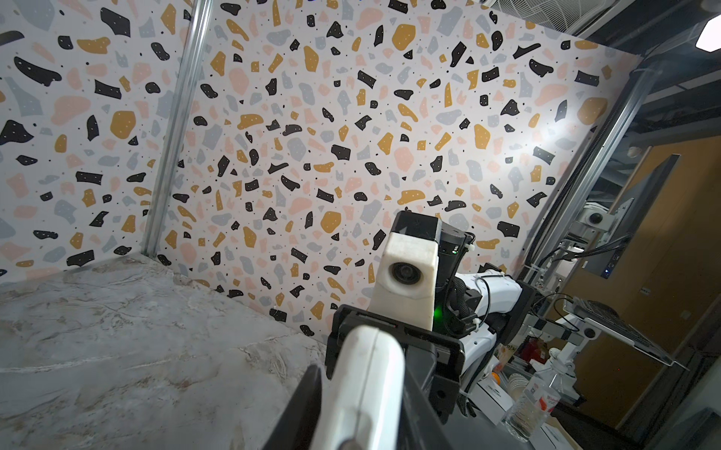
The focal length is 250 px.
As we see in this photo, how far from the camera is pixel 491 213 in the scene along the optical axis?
27.68 inches

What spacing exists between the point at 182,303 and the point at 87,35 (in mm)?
533

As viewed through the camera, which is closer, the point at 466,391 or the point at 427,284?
the point at 427,284

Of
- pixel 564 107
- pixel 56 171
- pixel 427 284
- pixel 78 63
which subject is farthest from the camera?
pixel 564 107

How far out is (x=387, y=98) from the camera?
0.688 meters

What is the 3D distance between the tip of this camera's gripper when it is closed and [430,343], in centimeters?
9.9

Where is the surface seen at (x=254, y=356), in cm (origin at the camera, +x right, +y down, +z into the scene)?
(-22.8, 25.5, 57.4)

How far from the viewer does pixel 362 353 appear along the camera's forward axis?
7.5cm

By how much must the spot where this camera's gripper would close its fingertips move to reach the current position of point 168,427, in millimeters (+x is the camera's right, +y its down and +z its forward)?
(-286, 223, 293)

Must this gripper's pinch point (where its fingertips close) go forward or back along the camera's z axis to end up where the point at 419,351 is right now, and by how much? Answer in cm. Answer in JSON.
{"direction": "forward", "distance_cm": 7.6}

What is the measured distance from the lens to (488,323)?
0.491 meters

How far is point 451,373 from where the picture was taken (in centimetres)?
18.5

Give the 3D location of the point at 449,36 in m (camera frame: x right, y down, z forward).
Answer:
(0.244, -0.483, 0.656)

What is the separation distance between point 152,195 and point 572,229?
1149 mm

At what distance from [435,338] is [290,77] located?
0.727 meters

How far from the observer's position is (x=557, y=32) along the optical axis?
0.621 metres

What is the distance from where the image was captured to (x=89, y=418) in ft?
1.174

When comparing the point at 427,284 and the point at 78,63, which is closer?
the point at 427,284

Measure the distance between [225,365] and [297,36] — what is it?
2.515ft

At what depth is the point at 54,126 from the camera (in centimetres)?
47.8

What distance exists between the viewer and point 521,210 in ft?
2.267

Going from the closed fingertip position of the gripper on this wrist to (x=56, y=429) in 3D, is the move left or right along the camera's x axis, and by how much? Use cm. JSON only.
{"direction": "left", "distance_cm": 39.5}

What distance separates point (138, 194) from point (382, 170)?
0.671 m

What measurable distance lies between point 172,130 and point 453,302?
811mm

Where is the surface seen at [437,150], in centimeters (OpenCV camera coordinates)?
(22.5, -22.1, 69.6)

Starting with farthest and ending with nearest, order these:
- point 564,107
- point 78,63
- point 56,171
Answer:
point 564,107
point 56,171
point 78,63

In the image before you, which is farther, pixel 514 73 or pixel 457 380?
pixel 514 73
